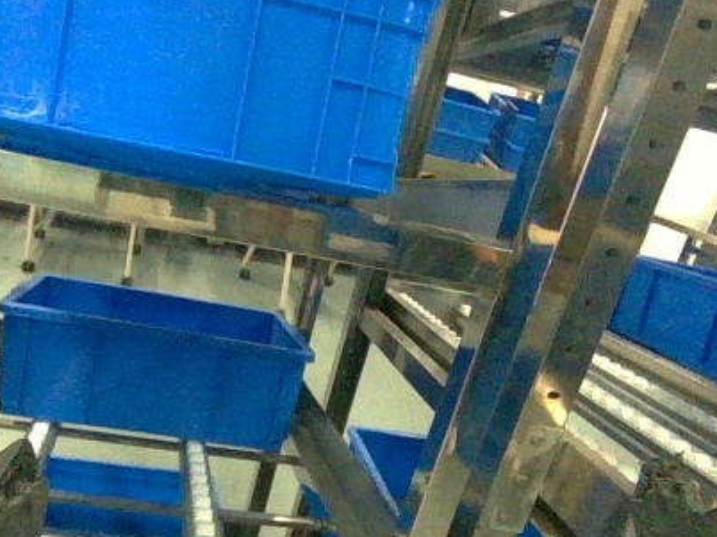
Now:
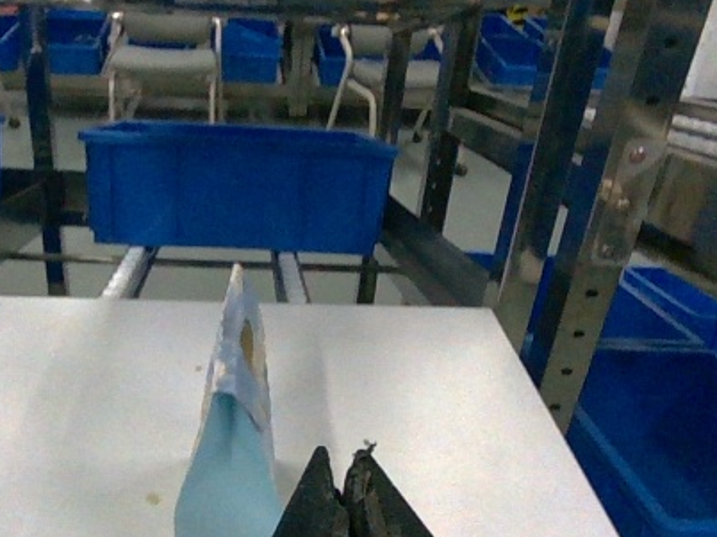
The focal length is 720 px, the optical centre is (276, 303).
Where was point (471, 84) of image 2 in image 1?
[388, 287]
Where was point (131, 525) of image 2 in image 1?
out of view
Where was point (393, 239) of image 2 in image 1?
[299, 427]
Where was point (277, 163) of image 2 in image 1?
[196, 355]
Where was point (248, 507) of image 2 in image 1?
out of view
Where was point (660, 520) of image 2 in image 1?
out of view
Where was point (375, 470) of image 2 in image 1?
on the gripper
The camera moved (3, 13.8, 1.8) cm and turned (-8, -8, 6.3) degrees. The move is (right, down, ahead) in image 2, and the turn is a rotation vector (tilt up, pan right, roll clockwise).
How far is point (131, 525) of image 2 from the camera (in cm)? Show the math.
Match in image 1: out of view, so can't triangulate
Estimated depth ≈ 44.0 cm
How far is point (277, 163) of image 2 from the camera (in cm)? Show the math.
Match in image 1: (196, 355)
Lens distortion: small
With the camera's turn undone = (196, 355) rotated by (8, 8, -6.3) degrees = (297, 257)
Parallax in y = 257 - 163 = 94 px
Pixels from centre = 257 - 303 = -46 px
Depth = (focal length * move down - pixels from centre * move ahead) / parallax = (720 * 13.8 - (-46) * 1.8) / 94 = (9936 - (-82.8)) / 94 = 10018.8 / 94 = 106.6 cm
